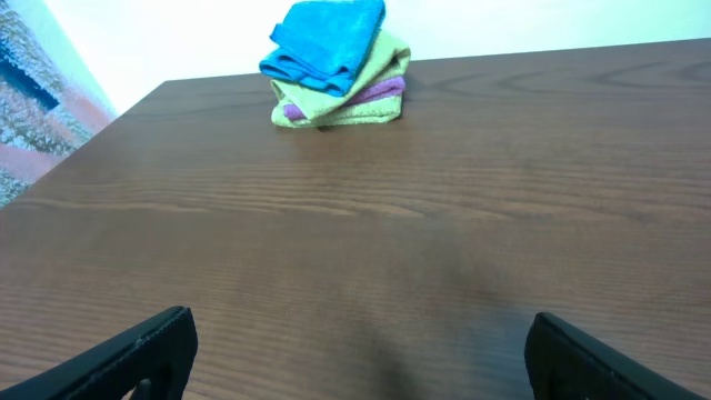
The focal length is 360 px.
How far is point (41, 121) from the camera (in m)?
0.78
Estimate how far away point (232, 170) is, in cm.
42.4
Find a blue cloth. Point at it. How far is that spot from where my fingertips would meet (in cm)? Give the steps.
Where the fingertips would meet: pixel (355, 328), depth ≈ 9.5 cm
Blue cloth: pixel (324, 35), depth ≈ 44.1 cm
Ahead = object depth - fingertip depth = 44.1 - 9.5 = 34.6 cm
Right of the fingertips ≈ -4.0 cm
Down from the fingertips ≈ -23.7 cm
Straight-line distance = √(ahead² + right² + down²) = √(34.6² + (-4.0)² + (-23.7)²) = 42.1 cm
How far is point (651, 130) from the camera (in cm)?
36.1
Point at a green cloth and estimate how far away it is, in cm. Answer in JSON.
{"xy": [389, 57], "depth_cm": 41.9}
